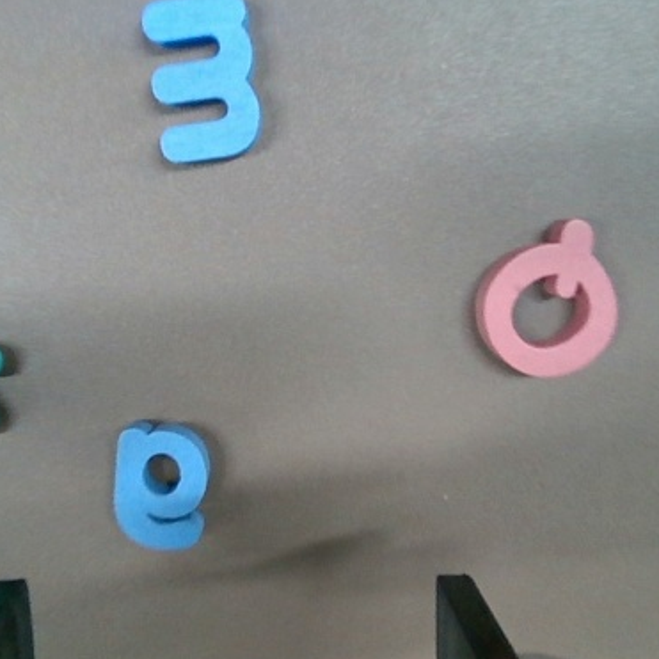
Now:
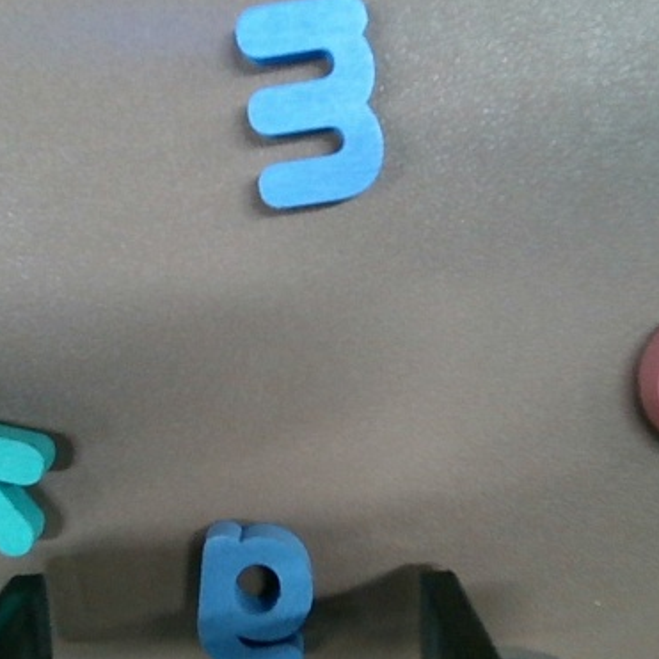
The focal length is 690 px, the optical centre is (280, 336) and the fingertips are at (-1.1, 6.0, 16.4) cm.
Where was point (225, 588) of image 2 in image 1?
[135, 473]
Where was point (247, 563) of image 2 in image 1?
[153, 453]
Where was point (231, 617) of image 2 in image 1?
[141, 497]
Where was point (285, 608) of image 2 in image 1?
[184, 491]
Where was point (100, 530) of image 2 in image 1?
[37, 424]
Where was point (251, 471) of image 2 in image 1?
[161, 378]
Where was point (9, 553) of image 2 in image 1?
out of view
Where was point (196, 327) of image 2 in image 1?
[116, 260]
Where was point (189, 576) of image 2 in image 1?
[110, 465]
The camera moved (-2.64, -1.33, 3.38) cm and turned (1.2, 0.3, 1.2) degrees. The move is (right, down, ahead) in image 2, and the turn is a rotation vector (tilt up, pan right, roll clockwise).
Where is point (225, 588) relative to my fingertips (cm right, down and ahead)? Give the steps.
Same point in image 1: (135, 473)
Lens distortion: small
Corrected for the turn = (135, 473) rotated by (-1.2, -0.3, -1.2) degrees = (134, 491)
Disparity in y = 491 - 588 = -97 px
Pixels from centre = 491 - 336 = 155 px
Depth = (focal length * move down - pixels from centre * move ahead) / disparity = (690 * (-1.33) - 155 * 3.38) / (-97) = (-917.7 - 523.9) / (-97) = -1441.6 / (-97) = 14.9 cm
Right of the camera = (x - centre x) * depth / focal length = (225 - 280) * 14.9 / 690 = -1.2 cm
Down from the camera = (y - centre y) * depth / focal length = (588 - 336) * 14.9 / 690 = 5.4 cm
Offset = (right, down, depth) - fingertips = (-1.2, 5.4, 14.9) - (-1.1, 6.0, 16.4) = (-0.1, -0.6, -1.5) cm
Is that point where the fingertips would close? yes
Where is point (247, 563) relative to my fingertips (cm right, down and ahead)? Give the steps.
Same point in image 1: (153, 453)
Lens distortion: small
Corrected for the turn = (153, 453) rotated by (-1.2, -0.3, -1.2) degrees = (151, 471)
Disparity in x = 151 - 247 = -96 px
Pixels from centre = 151 - 280 = -129 px
Depth = (focal length * move right - pixels from centre * move ahead) / disparity = (690 * (-2.64) - (-129) * 3.38) / (-96) = (-1821.6 - (-436.02)) / (-96) = -1385.58 / (-96) = 14.4 cm
Right of the camera = (x - centre x) * depth / focal length = (247 - 280) * 14.4 / 690 = -0.7 cm
Down from the camera = (y - centre y) * depth / focal length = (563 - 336) * 14.4 / 690 = 4.7 cm
Offset = (right, down, depth) - fingertips = (-0.7, 4.7, 14.4) - (-1.1, 6.0, 16.4) = (0.4, -1.3, -2.0) cm
Is that point where the fingertips would close? maybe
